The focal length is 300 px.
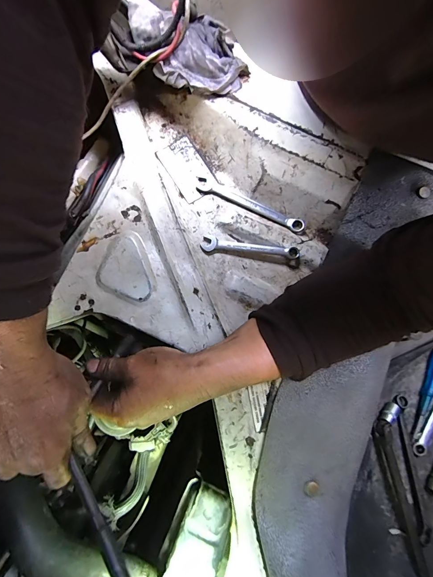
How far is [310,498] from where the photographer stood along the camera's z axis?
1.175ft

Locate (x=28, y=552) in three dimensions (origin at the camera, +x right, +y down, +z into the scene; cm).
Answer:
(-20.1, 27.9, 33.1)

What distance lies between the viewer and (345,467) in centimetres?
36.8

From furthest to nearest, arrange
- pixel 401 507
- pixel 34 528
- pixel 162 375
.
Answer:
pixel 401 507, pixel 34 528, pixel 162 375

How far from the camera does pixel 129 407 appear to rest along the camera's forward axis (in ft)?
1.004

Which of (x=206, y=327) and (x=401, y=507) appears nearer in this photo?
(x=206, y=327)

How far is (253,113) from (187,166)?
11.1 cm

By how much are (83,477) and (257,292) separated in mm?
265

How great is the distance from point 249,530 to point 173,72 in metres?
0.539

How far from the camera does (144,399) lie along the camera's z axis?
301 millimetres

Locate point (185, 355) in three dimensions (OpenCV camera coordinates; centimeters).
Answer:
(-3.3, 6.8, 31.6)

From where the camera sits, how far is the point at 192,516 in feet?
1.259

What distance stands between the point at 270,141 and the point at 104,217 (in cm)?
24.1

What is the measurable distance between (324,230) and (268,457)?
11.46 inches

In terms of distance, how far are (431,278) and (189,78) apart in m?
0.353

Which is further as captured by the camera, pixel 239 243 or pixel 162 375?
pixel 239 243

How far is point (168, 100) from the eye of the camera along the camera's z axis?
0.412 m

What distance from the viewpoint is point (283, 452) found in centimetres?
36.4

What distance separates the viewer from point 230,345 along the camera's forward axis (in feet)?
1.053

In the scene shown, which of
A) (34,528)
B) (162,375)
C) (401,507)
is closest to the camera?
(162,375)

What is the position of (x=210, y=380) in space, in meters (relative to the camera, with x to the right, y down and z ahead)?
(-0.007, 0.089, 0.303)

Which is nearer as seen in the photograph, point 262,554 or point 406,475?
point 262,554

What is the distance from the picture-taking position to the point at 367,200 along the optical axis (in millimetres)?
395
